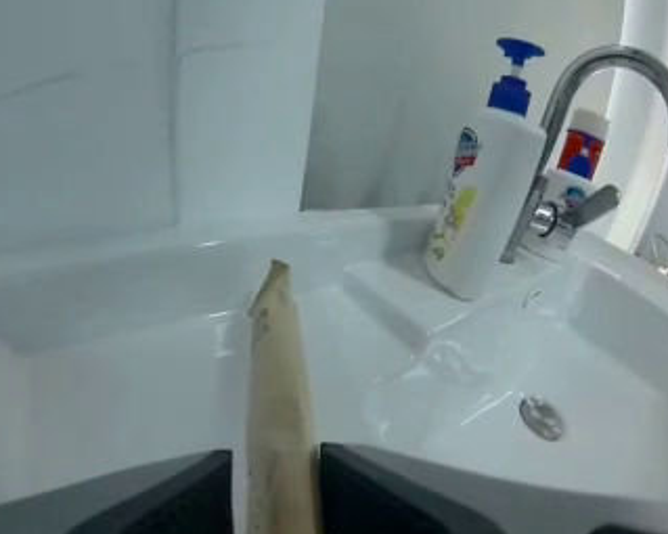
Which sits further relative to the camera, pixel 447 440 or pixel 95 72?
pixel 447 440

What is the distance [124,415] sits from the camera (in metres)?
0.118

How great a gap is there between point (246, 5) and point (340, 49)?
22.8 centimetres

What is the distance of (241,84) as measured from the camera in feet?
0.560

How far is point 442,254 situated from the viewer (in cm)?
26.2

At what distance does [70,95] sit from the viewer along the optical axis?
11.9 cm

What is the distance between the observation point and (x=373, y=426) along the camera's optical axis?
159mm

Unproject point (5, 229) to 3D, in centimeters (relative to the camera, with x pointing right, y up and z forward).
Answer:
(-18.4, 2.6, 12.2)

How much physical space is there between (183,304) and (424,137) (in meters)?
0.443

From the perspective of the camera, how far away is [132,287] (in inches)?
6.32

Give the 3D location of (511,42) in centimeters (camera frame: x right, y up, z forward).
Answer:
(13.4, 16.3, 19.9)

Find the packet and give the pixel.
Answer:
[277, 449]

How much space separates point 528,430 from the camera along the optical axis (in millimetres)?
325

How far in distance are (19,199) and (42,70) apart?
0.237 ft

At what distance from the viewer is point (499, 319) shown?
30.2cm

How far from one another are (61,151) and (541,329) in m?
0.570

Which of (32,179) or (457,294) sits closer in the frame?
(32,179)

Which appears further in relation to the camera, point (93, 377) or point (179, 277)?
point (179, 277)
